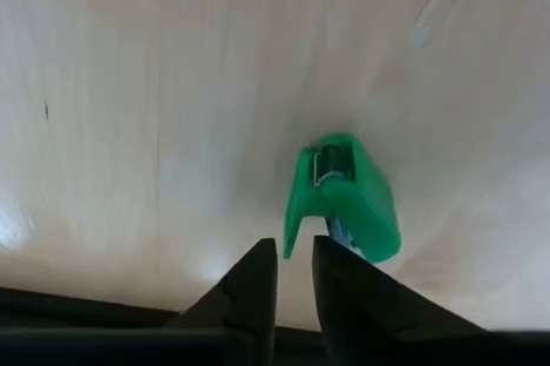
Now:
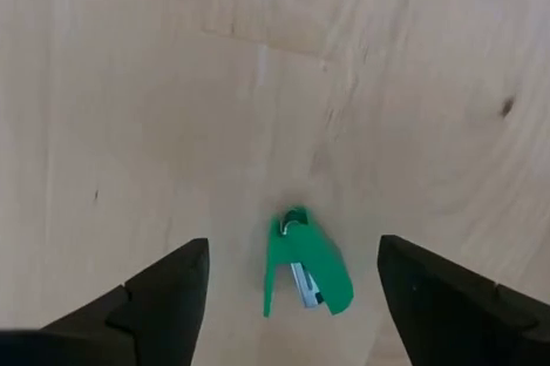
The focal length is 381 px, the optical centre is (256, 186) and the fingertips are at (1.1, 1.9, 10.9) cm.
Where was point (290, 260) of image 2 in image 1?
[324, 213]
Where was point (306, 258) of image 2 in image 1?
[343, 217]
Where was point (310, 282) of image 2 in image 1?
[345, 234]
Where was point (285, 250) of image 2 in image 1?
[318, 203]
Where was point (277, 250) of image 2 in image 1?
[307, 199]
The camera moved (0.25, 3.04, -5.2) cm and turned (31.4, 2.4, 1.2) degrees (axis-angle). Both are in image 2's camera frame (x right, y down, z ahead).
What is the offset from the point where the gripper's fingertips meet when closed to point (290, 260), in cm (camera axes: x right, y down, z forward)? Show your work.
In image 1: (324, 213)
Lens distortion: small
With the camera's turn undone = (324, 213) rotated by (-31.4, -2.4, -1.2) degrees = (324, 454)
Parallax in y = 454 - 260 = 194 px
Pixels from centre = 454 - 186 = 268 px
Depth = (focal length · move down - pixels from centre · move ahead) / parallax = (381 · 3.04 - 268 · (-5.2)) / 194 = (1158.24 - (-1393.6)) / 194 = 2551.84 / 194 = 13.2 cm
Right of the camera = (x - centre x) · depth / focal length = (290 - 256) · 13.2 / 381 = 1.2 cm
Down from the camera = (y - centre y) · depth / focal length = (260 - 186) · 13.2 / 381 = 2.6 cm
Offset = (right, down, depth) - fingertips = (1.2, 2.6, 13.2) - (1.1, 1.9, 10.9) = (0.1, 0.7, 2.3) cm
Between the fingers? no
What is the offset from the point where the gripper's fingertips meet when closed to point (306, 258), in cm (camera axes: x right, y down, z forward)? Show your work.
In image 1: (343, 217)
Lens distortion: small
With the camera's turn undone = (343, 217) rotated by (-31.4, -2.4, -1.2) degrees = (347, 459)
Parallax in y = 459 - 258 = 201 px
Pixels from centre = 459 - 186 = 273 px
Depth = (focal length · move down - pixels from centre · move ahead) / parallax = (381 · 3.04 - 273 · (-5.2)) / 201 = (1158.24 - (-1419.6)) / 201 = 2577.84 / 201 = 12.8 cm
Right of the camera = (x - centre x) · depth / focal length = (306 - 256) · 12.8 / 381 = 1.7 cm
Down from the camera = (y - centre y) · depth / focal length = (258 - 186) · 12.8 / 381 = 2.4 cm
Offset = (right, down, depth) - fingertips = (1.7, 2.4, 12.8) - (1.1, 1.9, 10.9) = (0.6, 0.5, 1.9) cm
Between the fingers? no
